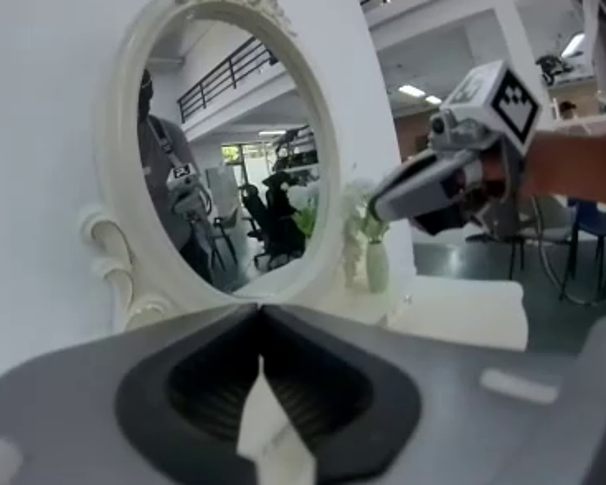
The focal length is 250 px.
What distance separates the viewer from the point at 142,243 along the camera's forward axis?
289 mm

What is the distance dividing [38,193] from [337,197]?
0.61 m

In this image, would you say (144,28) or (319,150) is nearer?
(144,28)

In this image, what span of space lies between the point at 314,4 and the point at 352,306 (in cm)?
91.9

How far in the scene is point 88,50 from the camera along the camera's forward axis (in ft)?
0.64

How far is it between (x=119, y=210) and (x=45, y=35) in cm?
28.7

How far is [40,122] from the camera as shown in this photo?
18.2cm

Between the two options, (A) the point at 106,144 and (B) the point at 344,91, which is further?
(B) the point at 344,91

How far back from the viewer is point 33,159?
0.19m

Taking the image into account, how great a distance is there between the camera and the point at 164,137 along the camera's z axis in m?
0.32

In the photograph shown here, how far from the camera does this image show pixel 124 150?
0.25m

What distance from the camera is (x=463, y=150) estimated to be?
0.681ft

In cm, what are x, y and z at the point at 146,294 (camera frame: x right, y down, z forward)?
(-21.2, 8.2, 30.8)

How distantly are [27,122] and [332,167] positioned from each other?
0.63 metres

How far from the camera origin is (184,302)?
34.8cm

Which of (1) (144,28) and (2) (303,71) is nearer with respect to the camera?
(1) (144,28)

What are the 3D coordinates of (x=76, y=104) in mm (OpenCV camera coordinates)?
(-295, -169, 207)

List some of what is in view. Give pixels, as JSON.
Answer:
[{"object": "oval mirror", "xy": [231, 147]}]
